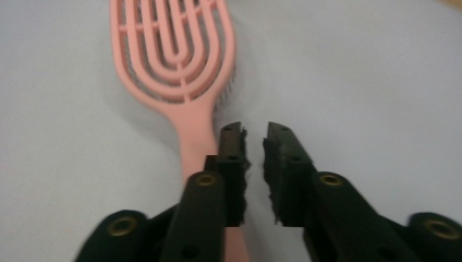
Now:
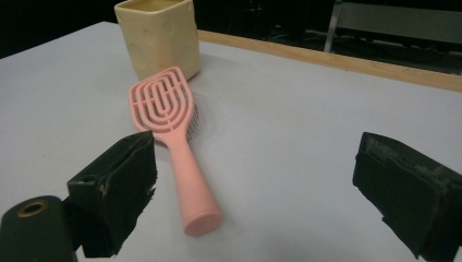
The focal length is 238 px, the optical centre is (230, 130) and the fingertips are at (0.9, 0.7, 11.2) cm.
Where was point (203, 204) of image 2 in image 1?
out of view
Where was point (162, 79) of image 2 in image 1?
out of view
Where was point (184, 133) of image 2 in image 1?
[209, 112]
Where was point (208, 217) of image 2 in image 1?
out of view
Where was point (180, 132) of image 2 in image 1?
[202, 109]
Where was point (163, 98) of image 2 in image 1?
[177, 29]
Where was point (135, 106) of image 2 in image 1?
[122, 34]
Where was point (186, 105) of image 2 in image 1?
[220, 54]
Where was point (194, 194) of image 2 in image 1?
out of view
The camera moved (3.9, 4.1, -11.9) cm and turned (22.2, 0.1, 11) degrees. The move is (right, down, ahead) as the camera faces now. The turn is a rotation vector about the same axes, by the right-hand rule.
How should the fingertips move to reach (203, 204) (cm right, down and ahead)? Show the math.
In image 1: out of view, so can't triangulate
Depth ≈ 18.1 cm
Right of the camera = (x - centre x) * depth / focal length = (203 - 230) * 18.1 / 238 = -2.1 cm
Down from the camera = (y - centre y) * depth / focal length = (204 - 130) * 18.1 / 238 = 5.6 cm
From the fingertips = (right, down, depth) - fingertips = (-2.1, 5.6, 18.1) - (0.9, 0.7, 11.2) = (-3.0, 4.9, 6.9) cm
Between the fingers? no
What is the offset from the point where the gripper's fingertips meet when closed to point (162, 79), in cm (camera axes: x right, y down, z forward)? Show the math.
In image 1: out of view, so can't triangulate
Depth ≈ 30.0 cm
Right of the camera = (x - centre x) * depth / focal length = (162 - 230) * 30.0 / 238 = -8.6 cm
Down from the camera = (y - centre y) * depth / focal length = (79 - 130) * 30.0 / 238 = -6.4 cm
From the fingertips = (right, down, depth) - fingertips = (-8.6, -6.4, 30.0) - (0.9, 0.7, 11.2) = (-9.5, -7.1, 18.8) cm
Between the fingers? no
